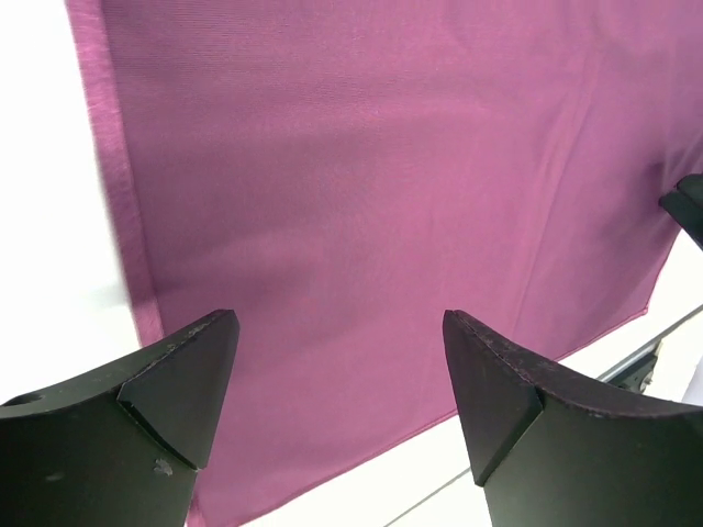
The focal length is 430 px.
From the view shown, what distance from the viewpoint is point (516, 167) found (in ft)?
0.818

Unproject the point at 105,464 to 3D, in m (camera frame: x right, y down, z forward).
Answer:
(-0.043, 0.034, 0.073)

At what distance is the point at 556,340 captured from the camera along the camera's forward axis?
0.377 metres

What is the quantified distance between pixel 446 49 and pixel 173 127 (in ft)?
0.402

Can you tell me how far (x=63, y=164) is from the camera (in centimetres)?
13.0

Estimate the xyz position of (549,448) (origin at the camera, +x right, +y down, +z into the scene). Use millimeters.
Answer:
(32, 29, 70)

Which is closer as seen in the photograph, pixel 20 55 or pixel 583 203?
pixel 20 55

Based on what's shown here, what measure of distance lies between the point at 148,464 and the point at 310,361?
136 mm

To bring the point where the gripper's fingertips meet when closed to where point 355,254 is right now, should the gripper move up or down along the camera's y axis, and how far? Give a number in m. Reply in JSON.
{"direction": "up", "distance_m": 0.024}

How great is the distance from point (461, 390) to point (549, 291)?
0.241 metres

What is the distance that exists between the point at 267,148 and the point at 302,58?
3.5cm

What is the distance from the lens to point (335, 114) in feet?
0.568

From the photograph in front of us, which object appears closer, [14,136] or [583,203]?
[14,136]

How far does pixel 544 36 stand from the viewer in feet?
0.717

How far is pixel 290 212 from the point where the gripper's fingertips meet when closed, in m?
0.055

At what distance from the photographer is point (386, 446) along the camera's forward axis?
11.58 inches

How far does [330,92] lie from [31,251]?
0.117 meters

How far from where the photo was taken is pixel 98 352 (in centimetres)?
15.9

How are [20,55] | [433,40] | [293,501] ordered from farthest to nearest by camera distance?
[293,501] → [433,40] → [20,55]

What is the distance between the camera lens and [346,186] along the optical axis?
0.623ft

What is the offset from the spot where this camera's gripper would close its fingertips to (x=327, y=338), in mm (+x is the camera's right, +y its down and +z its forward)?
(-8, 19, 73)

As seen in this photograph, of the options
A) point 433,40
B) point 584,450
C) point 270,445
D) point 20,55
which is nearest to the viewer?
point 584,450

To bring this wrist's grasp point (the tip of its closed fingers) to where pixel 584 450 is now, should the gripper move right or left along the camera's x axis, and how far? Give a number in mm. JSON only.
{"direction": "right", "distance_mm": 38}

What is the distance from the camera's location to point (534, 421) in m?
0.076

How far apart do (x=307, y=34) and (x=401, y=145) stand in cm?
6.4

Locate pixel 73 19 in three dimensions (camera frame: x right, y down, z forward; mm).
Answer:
(-78, -69, 118)
